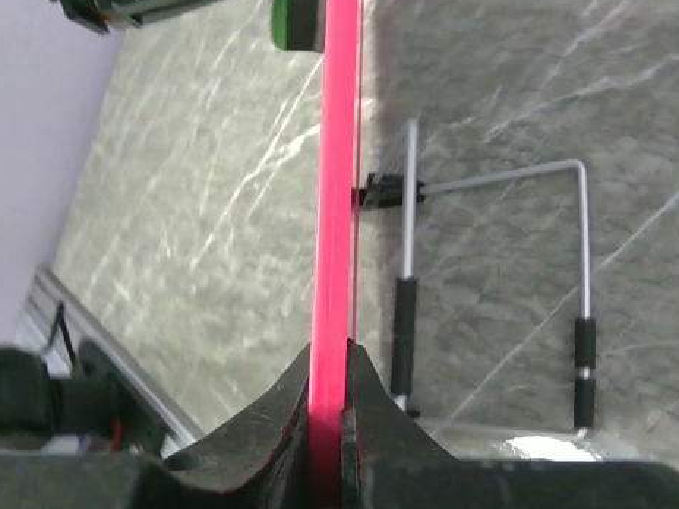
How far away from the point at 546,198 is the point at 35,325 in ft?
2.293

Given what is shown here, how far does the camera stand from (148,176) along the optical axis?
645mm

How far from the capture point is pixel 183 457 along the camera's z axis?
7.6cm

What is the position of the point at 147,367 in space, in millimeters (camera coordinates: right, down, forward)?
(-195, 115, 581)

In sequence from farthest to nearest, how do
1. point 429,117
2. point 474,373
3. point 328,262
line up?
point 429,117
point 474,373
point 328,262

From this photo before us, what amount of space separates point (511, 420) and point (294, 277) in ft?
0.682

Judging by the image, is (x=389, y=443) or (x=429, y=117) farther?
(x=429, y=117)

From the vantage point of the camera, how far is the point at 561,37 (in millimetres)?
343

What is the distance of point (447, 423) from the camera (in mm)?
346

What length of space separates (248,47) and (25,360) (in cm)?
35.4

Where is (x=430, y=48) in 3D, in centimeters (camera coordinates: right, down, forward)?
(6.4, -14.4, 40.8)

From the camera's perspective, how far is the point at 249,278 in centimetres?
49.7

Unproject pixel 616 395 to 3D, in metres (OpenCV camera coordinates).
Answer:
(0.142, 0.072, 0.285)

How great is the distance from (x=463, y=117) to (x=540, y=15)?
75 millimetres

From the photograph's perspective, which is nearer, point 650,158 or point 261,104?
point 650,158

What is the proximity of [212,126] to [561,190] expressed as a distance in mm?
365

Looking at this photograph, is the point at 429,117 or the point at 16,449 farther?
the point at 16,449

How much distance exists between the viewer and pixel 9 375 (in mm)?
502

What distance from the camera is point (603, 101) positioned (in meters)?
0.319

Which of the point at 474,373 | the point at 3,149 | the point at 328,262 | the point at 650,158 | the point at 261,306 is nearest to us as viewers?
the point at 328,262

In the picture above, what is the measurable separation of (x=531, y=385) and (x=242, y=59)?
16.14 inches

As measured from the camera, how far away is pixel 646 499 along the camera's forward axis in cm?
3.1

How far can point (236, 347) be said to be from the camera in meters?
0.492
